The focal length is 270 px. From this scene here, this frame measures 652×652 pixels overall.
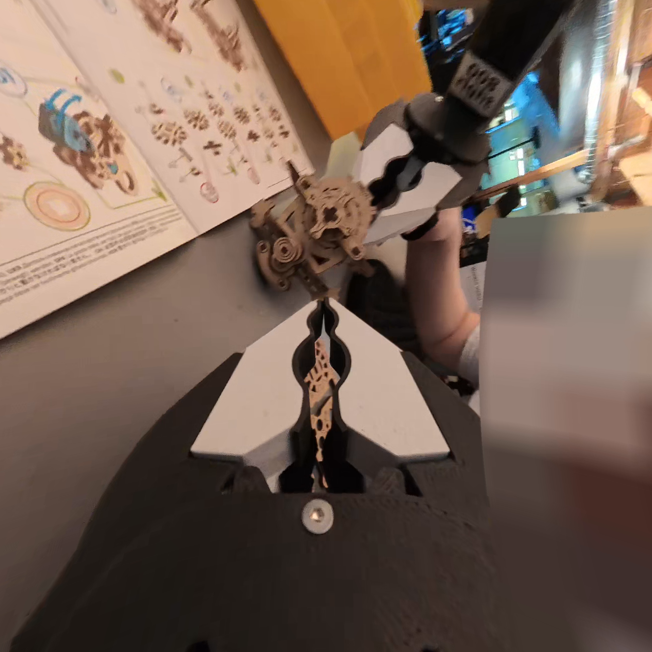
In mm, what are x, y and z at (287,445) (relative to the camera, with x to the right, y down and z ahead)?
(-10, 31, 70)

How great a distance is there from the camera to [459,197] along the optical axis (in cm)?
19.5

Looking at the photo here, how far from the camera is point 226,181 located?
154 mm

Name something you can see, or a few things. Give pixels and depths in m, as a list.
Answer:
- yellow bin (345,63): 0.236 m
- model (317,229): 0.149 m

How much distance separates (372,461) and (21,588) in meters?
0.098

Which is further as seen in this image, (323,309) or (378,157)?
(378,157)

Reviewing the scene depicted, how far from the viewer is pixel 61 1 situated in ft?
0.331

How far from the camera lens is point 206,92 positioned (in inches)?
6.10

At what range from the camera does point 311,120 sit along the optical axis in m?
0.262

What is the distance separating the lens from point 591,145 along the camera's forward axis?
4743 mm

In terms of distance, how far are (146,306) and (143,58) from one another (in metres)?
0.116

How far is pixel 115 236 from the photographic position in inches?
3.95

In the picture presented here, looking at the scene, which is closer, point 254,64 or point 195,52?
point 195,52

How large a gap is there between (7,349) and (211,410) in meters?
0.061

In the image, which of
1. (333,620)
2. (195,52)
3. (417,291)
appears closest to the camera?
(333,620)

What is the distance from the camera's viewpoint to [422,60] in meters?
0.224

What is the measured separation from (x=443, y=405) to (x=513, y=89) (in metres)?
0.243

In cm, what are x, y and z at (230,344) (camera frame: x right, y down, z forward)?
(-4.9, 1.0, 14.1)
